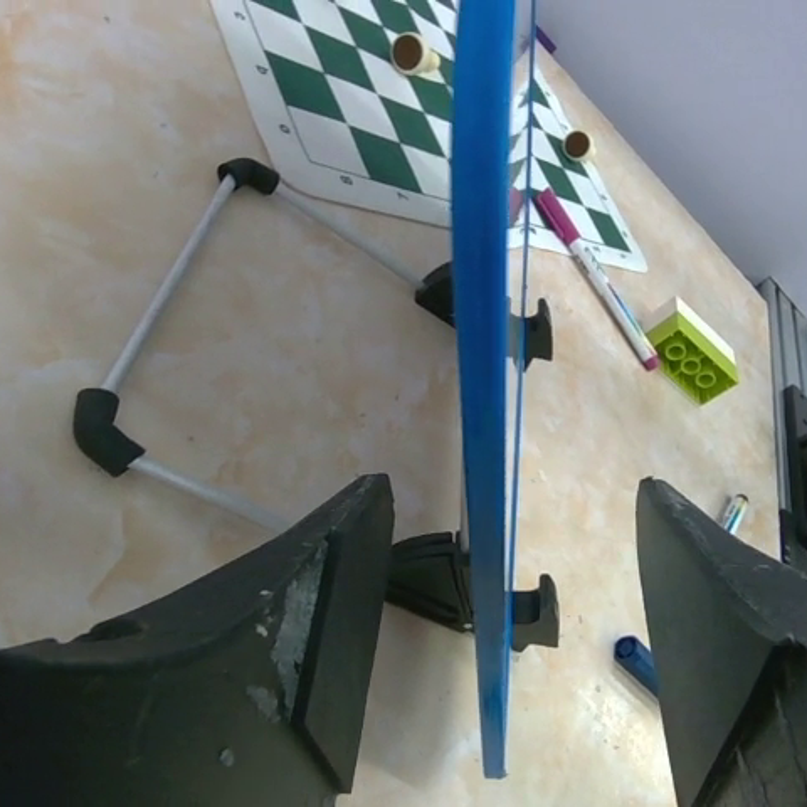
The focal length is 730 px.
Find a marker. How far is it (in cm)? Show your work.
Location: (557, 219)
Endpoints: (539, 192), (655, 368)
Apparent size = sqrt((655 - 539)**2 + (368 - 192)**2) = 211 px
Physical size ~ 14.1 cm
Distance = focal length * physical size / apparent size = 730 * 14.1 / 211 = 48.8 cm
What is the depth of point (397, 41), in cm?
44.1
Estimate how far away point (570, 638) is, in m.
0.298
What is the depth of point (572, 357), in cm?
42.0
